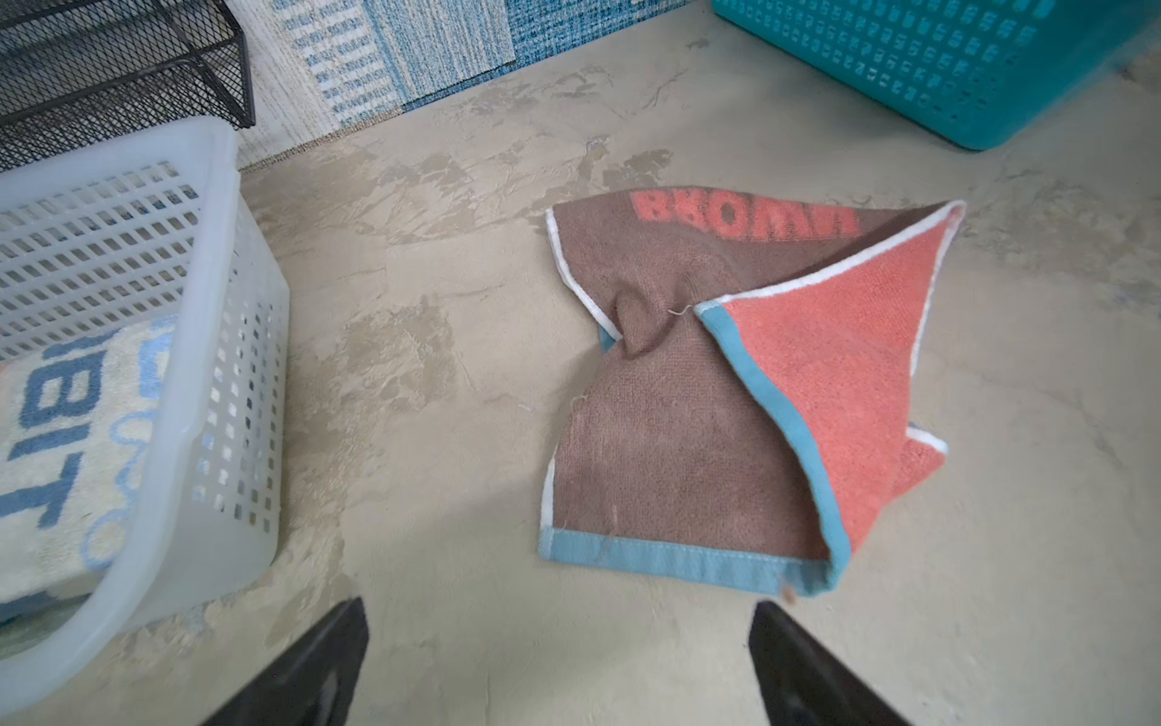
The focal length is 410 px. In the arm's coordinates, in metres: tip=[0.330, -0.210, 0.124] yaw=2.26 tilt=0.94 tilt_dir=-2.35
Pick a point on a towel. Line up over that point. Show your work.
Towel: at (739, 447)
Where the gripper would land: (586, 578)
Offset right in the picture ≈ 0.078 m
Offset up in the picture ≈ 0.052 m
Picture right, in the arm's axes = (cos(yaw), sin(yaw)) = (cos(2.26), sin(2.26)) = (-0.636, 0.772)
Picture up, in the arm's axes = (-sin(yaw), cos(yaw)) = (-0.772, -0.636)
Move = offset right × picture right + offset up × picture up = 0.078 × (-0.636, 0.772) + 0.052 × (-0.772, -0.636) = (-0.090, 0.027) m
Target = tip + move = (0.330, -0.210) + (-0.090, 0.027) = (0.240, -0.183) m
Length of the move = √((-0.090)² + 0.027²) = 0.094 m
Already lined up (within 0.02 m)? 0.094 ≥ 0.02, so no
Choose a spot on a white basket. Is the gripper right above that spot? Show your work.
White basket: at (130, 238)
Where the gripper would land: (586, 578)
Offset right in the picture ≈ -0.286 m
Offset up in the picture ≈ 0.185 m
Picture right, in the arm's axes = (cos(yaw), sin(yaw)) = (cos(2.26), sin(2.26)) = (-0.636, 0.772)
Picture up, in the arm's axes = (-sin(yaw), cos(yaw)) = (-0.772, -0.636)
Move = offset right × picture right + offset up × picture up = -0.286 × (-0.636, 0.772) + 0.185 × (-0.772, -0.636) = (0.039, -0.338) m
Target = tip + move = (0.330, -0.210) + (0.039, -0.338) = (0.369, -0.548) m
Length of the move = √(0.039² + (-0.338)²) = 0.340 m
Lined up (within 0.02 m)? 0.340 ≥ 0.02, so no
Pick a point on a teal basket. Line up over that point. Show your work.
Teal basket: at (969, 66)
Where the gripper would land: (586, 578)
Offset right in the picture ≈ 0.256 m
Offset up in the picture ≈ 0.265 m
Picture right, in the arm's axes = (cos(yaw), sin(yaw)) = (cos(2.26), sin(2.26)) = (-0.636, 0.772)
Picture up, in the arm's axes = (-sin(yaw), cos(yaw)) = (-0.772, -0.636)
Move = offset right × picture right + offset up × picture up = 0.256 × (-0.636, 0.772) + 0.265 × (-0.772, -0.636) = (-0.367, 0.029) m
Target = tip + move = (0.330, -0.210) + (-0.367, 0.029) = (-0.037, -0.181) m
Length of the move = √((-0.367)² + 0.029²) = 0.368 m
Already lined up (within 0.02 m)? 0.368 ≥ 0.02, so no
